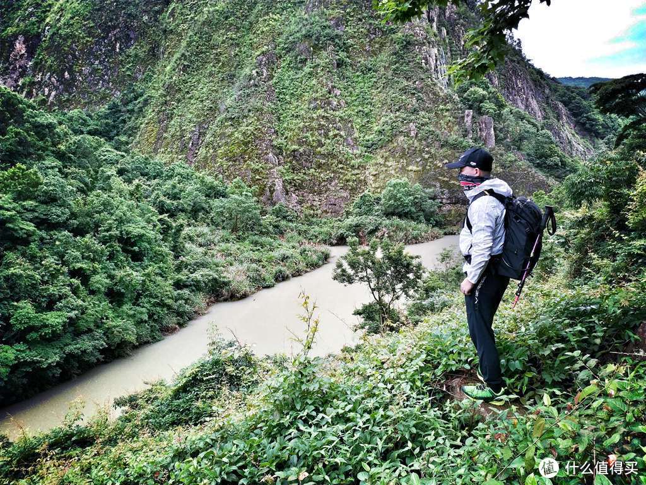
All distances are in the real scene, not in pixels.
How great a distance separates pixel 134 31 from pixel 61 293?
50031 mm

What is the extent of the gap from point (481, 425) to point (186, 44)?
48.8 m

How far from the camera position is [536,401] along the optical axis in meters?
2.01

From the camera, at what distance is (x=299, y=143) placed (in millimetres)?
31969

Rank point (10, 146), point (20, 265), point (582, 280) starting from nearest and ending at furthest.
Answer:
point (582, 280), point (20, 265), point (10, 146)

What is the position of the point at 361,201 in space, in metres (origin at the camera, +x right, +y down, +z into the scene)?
(3.14, -3.34, 27.53)

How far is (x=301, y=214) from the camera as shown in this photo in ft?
91.5

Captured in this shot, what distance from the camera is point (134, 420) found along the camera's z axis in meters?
5.46

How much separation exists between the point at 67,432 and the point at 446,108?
3517cm

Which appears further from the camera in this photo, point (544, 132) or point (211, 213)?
point (544, 132)

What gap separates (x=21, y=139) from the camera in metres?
12.0

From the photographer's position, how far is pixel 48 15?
4672 cm

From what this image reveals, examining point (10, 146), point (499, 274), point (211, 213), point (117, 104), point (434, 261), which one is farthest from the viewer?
point (117, 104)

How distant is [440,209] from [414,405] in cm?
2709

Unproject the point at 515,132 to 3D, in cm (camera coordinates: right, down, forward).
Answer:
(1870, -1065, 3316)

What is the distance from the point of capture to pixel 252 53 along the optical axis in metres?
38.2

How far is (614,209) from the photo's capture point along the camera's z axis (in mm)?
5152

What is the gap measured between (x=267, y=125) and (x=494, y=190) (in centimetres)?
3297

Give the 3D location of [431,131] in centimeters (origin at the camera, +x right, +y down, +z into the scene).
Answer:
(978, -1006, 3078)

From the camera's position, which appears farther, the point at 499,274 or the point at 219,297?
the point at 219,297

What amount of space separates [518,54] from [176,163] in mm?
52714

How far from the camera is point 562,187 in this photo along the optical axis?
5680 millimetres

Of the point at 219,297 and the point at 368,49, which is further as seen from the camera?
the point at 368,49
